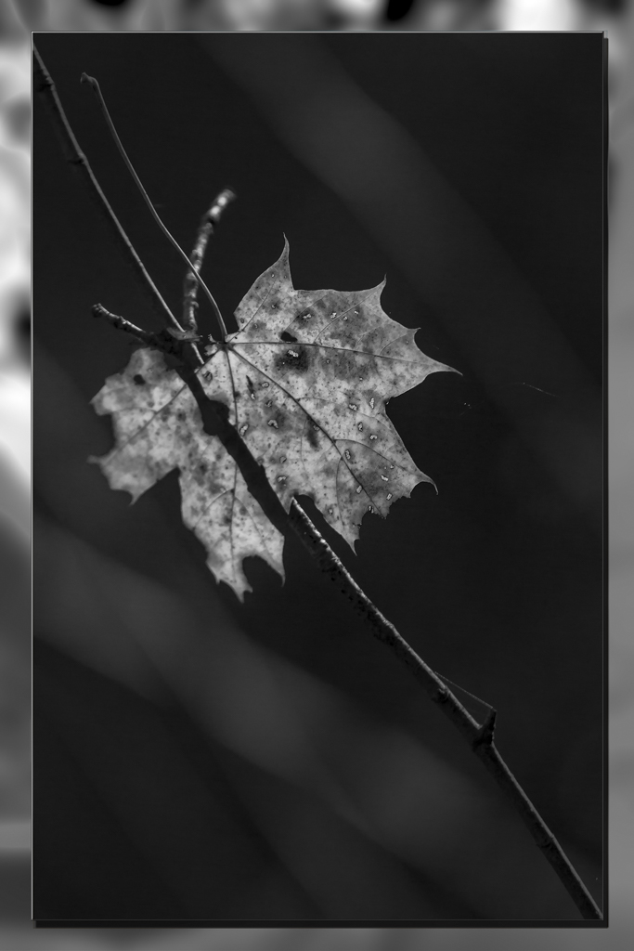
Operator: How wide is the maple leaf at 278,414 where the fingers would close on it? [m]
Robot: I'd put it at 0.110 meters.
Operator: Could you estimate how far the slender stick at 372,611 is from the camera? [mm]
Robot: Its depth is about 365 millimeters.
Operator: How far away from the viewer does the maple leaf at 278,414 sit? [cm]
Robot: Somewhere near 36.5 centimeters.
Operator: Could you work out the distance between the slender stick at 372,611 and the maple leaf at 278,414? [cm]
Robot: Around 7.1 centimeters.
